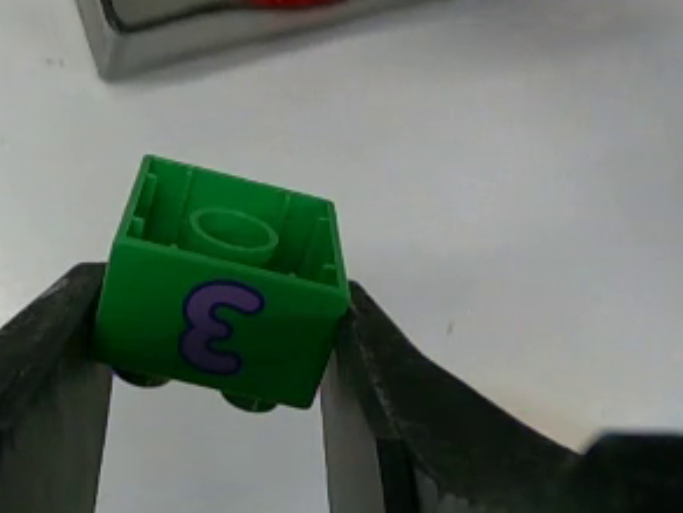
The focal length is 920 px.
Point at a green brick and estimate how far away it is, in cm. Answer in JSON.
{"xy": [223, 289], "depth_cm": 12.6}
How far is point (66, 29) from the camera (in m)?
0.335
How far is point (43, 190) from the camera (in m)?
0.322
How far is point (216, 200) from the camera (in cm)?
14.6
